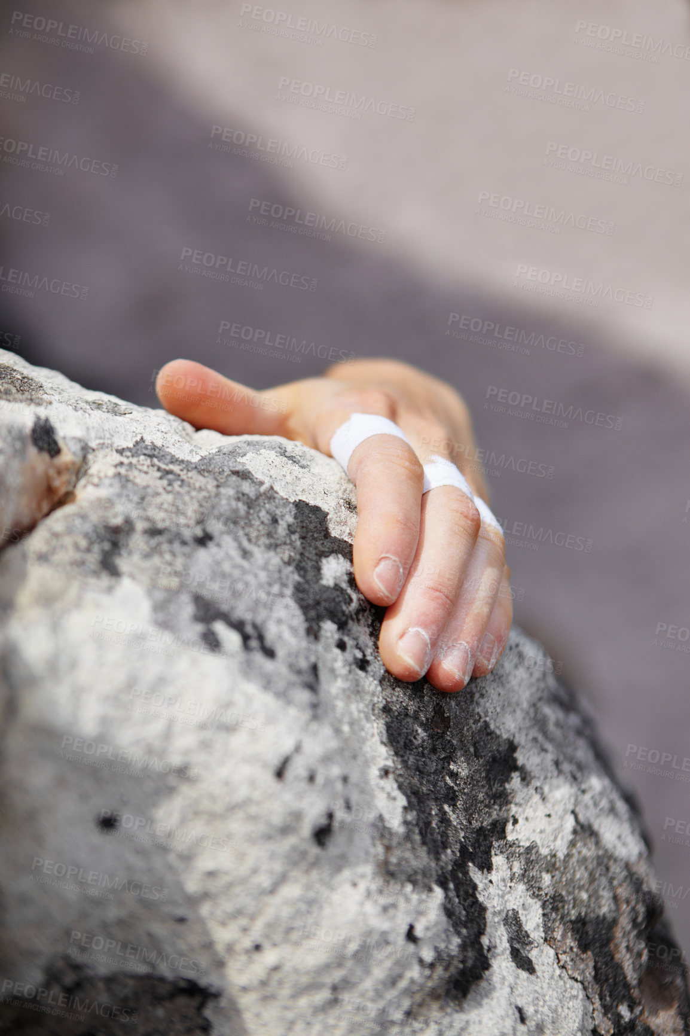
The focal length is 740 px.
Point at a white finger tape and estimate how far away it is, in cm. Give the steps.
Position in the image: (360, 434)
Edges: (330, 448), (394, 421)
Size in the image = √((394 - 330)² + (448 - 421)²) = 69 px
Actual size ≈ 1.9 cm
Depth = focal length · actual size / size in the image = 740 · 1.9 / 69 = 20.4 cm
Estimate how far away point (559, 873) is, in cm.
17.4
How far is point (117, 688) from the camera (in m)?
0.133
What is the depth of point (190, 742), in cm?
13.4
